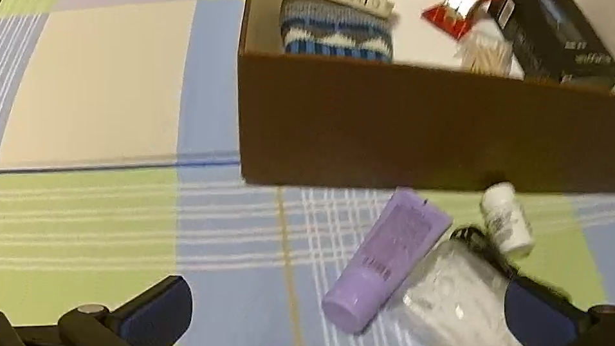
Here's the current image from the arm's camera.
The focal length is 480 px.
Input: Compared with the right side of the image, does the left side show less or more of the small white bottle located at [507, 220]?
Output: Less.
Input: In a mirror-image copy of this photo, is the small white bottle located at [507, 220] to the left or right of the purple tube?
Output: Left.
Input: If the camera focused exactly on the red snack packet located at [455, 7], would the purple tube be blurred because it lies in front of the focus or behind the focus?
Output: In front of the focus.
